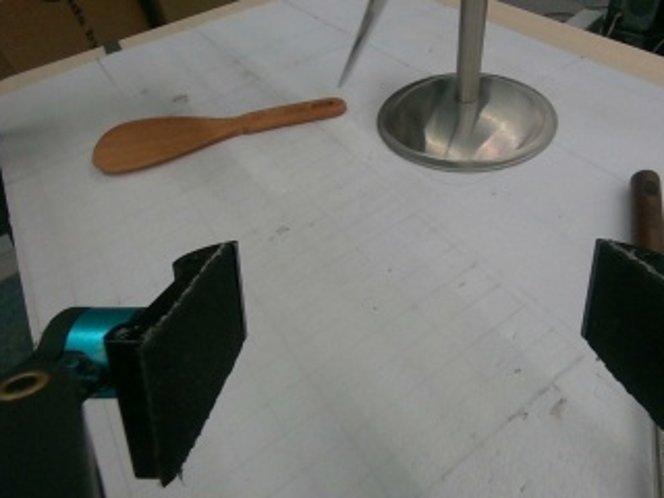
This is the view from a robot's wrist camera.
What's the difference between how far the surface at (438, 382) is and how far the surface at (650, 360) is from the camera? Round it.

0.15 m.

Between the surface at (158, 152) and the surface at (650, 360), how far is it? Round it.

0.39 m.

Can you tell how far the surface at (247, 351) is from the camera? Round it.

0.25 m.

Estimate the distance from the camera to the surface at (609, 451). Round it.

0.19 m.

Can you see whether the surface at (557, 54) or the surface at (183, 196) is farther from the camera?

The surface at (557, 54).

